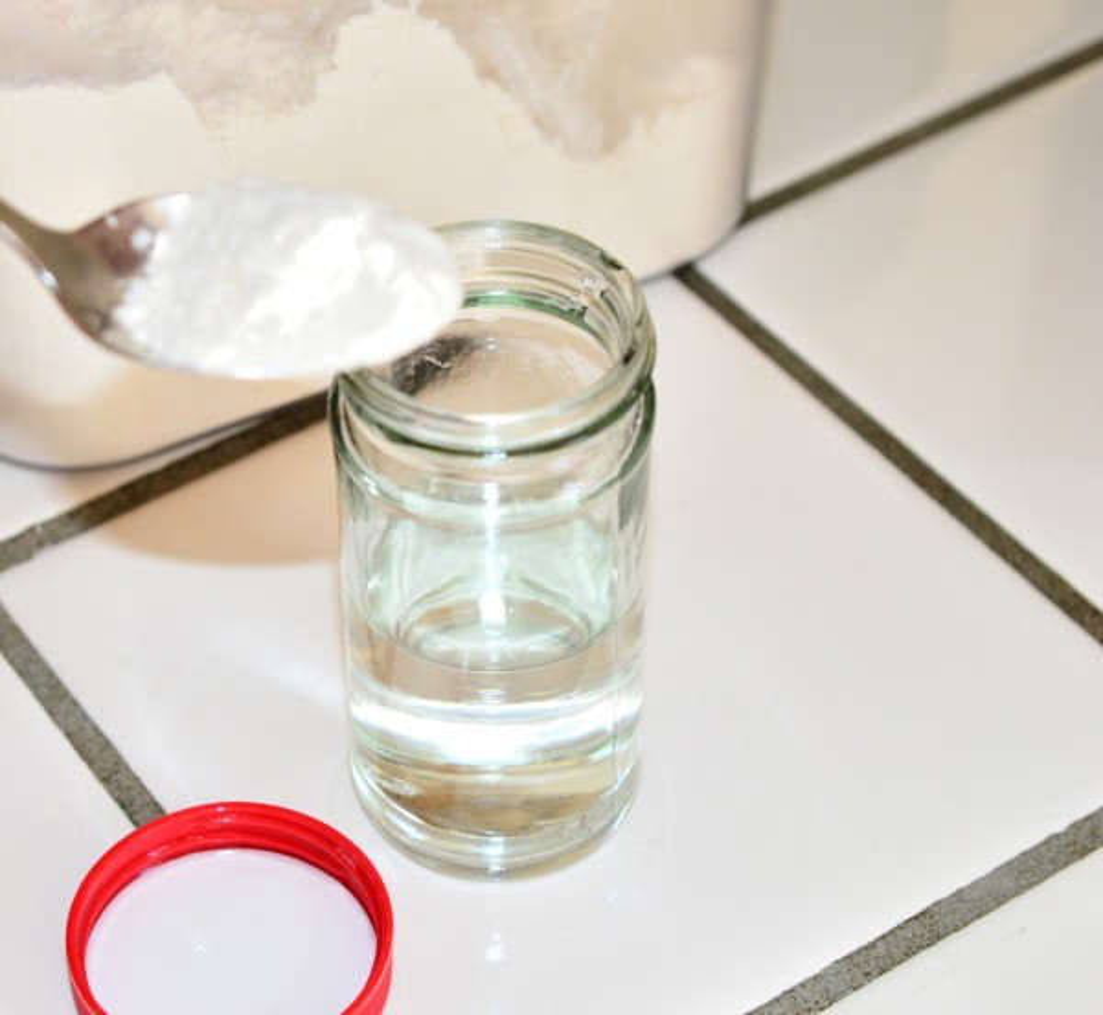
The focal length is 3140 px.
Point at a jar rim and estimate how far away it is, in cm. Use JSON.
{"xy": [581, 307], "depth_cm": 50.0}
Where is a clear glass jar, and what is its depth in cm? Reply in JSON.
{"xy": [502, 558], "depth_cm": 53.6}
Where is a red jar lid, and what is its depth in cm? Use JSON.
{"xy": [234, 835], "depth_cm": 51.5}
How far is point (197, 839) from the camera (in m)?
0.514
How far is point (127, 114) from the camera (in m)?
0.516
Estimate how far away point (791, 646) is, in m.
0.549
